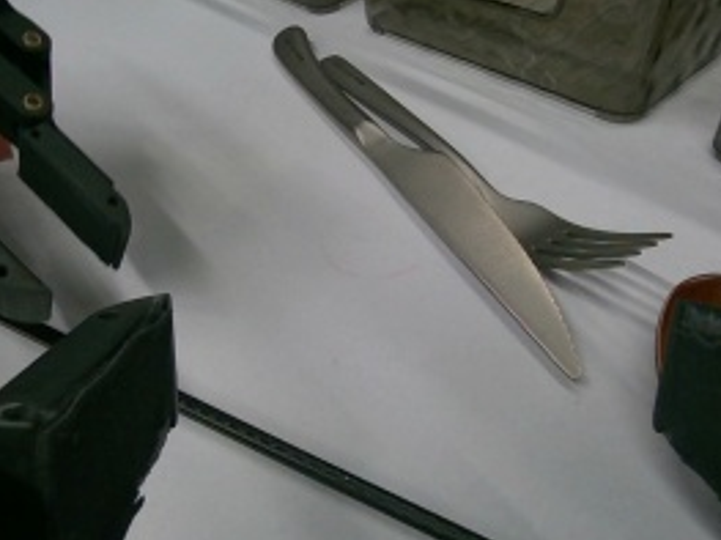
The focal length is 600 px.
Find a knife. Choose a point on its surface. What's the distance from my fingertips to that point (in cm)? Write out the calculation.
Where the fingertips would meet: pixel (403, 314), depth ≈ 11.2 cm
Knife: pixel (423, 174), depth ≈ 20.8 cm
Ahead = object depth - fingertip depth = 20.8 - 11.2 = 9.6 cm
Right of the fingertips ≈ 1.5 cm
Down from the fingertips ≈ -4.3 cm
Total distance = √(ahead² + right² + down²) = √(9.6² + 1.5² + (-4.3)²) = 10.6 cm
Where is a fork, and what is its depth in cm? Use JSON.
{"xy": [563, 245], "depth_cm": 17.7}
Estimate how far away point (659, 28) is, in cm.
19.5
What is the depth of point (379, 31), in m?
0.295
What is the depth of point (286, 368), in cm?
16.7
